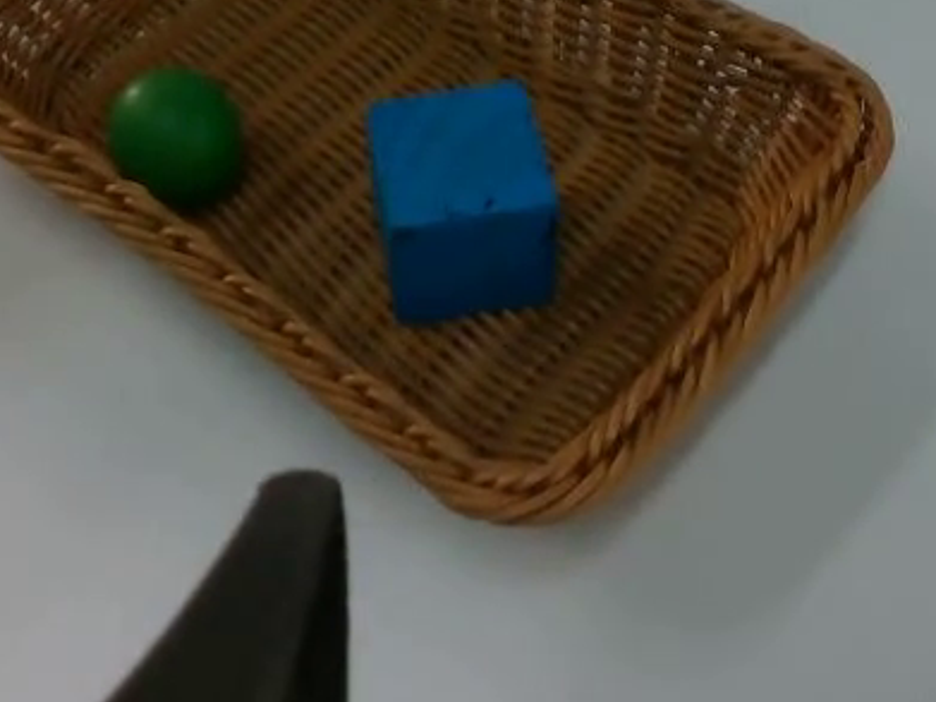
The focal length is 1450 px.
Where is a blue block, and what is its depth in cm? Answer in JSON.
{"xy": [468, 202], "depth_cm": 42.1}
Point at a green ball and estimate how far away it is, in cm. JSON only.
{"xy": [175, 123], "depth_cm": 46.5}
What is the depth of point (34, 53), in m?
0.520
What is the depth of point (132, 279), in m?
0.483
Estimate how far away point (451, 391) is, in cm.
44.0
